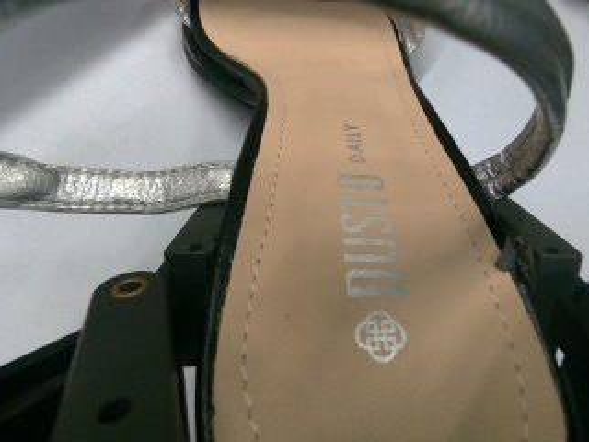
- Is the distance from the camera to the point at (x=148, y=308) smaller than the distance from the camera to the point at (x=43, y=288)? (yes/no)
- Yes.
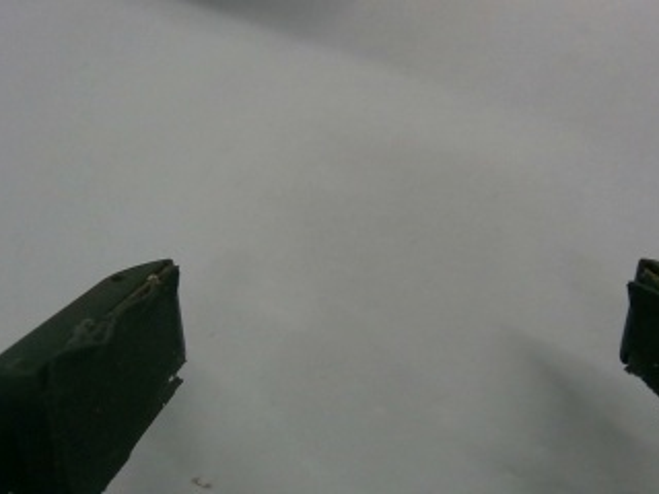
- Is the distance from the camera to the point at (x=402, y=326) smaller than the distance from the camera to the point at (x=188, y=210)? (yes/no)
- Yes.
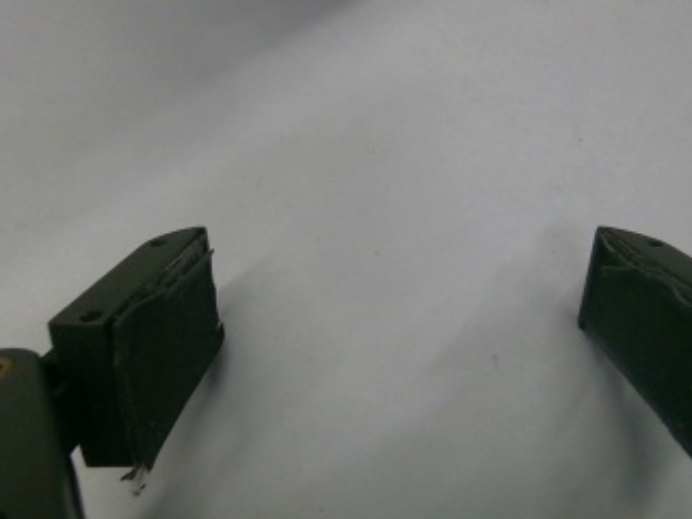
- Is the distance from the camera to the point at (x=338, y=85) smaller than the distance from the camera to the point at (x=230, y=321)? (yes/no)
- No.
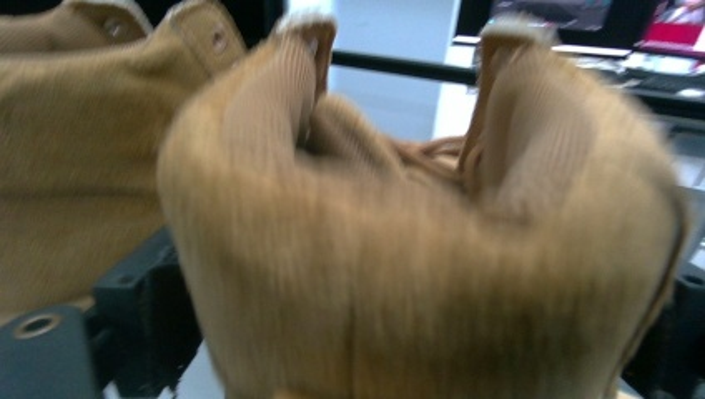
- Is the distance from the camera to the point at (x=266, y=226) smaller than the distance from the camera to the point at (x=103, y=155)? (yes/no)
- Yes.
